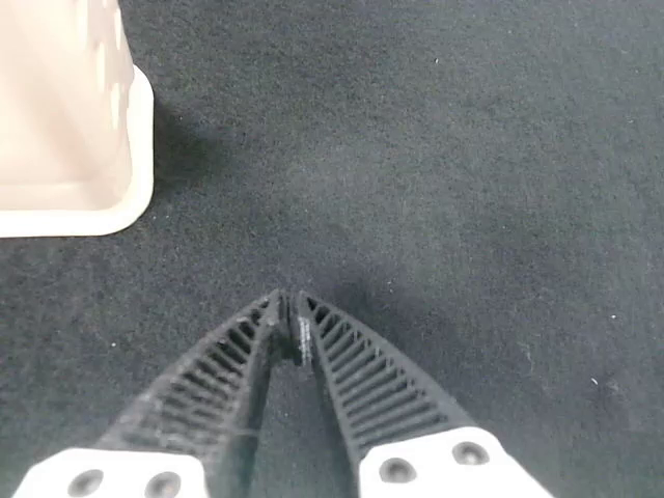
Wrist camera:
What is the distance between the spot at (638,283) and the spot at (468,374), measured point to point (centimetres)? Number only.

8.6

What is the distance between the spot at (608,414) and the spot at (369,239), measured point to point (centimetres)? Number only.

10.8

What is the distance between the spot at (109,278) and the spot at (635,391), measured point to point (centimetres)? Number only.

19.4

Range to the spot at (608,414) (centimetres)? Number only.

17.2

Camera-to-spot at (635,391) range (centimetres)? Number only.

17.7

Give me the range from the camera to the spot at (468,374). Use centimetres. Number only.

16.7

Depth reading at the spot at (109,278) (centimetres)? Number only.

15.5

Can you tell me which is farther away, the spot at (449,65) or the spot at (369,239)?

spot at (449,65)

